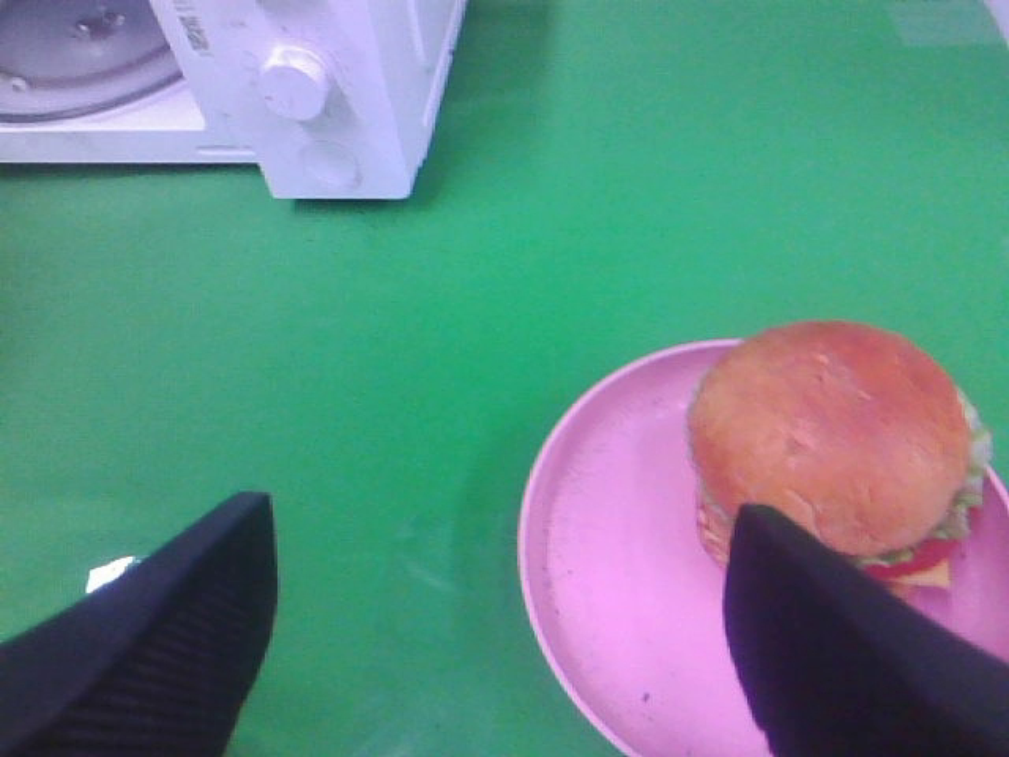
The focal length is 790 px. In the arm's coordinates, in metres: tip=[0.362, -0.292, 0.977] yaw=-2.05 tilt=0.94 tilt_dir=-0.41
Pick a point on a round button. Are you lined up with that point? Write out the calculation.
Round button: at (295, 82)
Spot straight below the gripper: (549, 744)
Gap right in the picture ≈ -0.122 m
Gap up in the picture ≈ 0.312 m
Picture right, in the arm's axes = (cos(yaw), sin(yaw)) = (cos(-2.05), sin(-2.05)) = (-0.461, -0.887)
Picture up, in the arm's axes = (-sin(yaw), cos(yaw)) = (0.887, -0.461)
Move = gap right × picture right + gap up × picture up = -0.122 × (-0.461, -0.887) + 0.312 × (0.887, -0.461) = (0.333, -0.036) m
New position = tip + move = (0.362, -0.292) + (0.333, -0.036) = (0.695, -0.328) m
Distance to move = √(0.333² + (-0.036)²) = 0.335 m
Lined up (within 0.02 m)? 0.335 ≥ 0.02, so no
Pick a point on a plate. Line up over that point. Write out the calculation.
Plate: at (621, 584)
Spot straight below the gripper: (549, 744)
Gap right in the picture ≈ 0.033 m
Gap up in the picture ≈ 0.061 m
Picture right, in the arm's axes = (cos(yaw), sin(yaw)) = (cos(-2.05), sin(-2.05)) = (-0.461, -0.887)
Picture up, in the arm's axes = (-sin(yaw), cos(yaw)) = (0.887, -0.461)
Move = gap right × picture right + gap up × picture up = 0.033 × (-0.461, -0.887) + 0.061 × (0.887, -0.461) = (0.039, -0.057) m
New position = tip + move = (0.362, -0.292) + (0.039, -0.057) = (0.401, -0.349) m
Distance to move = √(0.039² + (-0.057)²) = 0.069 m
Lined up already (within 0.02 m)? 0.069 ≥ 0.02, so no
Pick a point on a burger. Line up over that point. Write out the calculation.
Burger: at (825, 421)
Spot straight below the gripper: (549, 744)
Gap right in the picture ≈ 0.101 m
Gap up in the picture ≈ 0.087 m
Picture right, in the arm's axes = (cos(yaw), sin(yaw)) = (cos(-2.05), sin(-2.05)) = (-0.461, -0.887)
Picture up, in the arm's axes = (-sin(yaw), cos(yaw)) = (0.887, -0.461)
Move = gap right × picture right + gap up × picture up = 0.101 × (-0.461, -0.887) + 0.087 × (0.887, -0.461) = (0.031, -0.130) m
New position = tip + move = (0.362, -0.292) + (0.031, -0.130) = (0.393, -0.422) m
Distance to move = √(0.031² + (-0.130)²) = 0.134 m
Lined up already (within 0.02 m)? 0.134 ≥ 0.02, so no
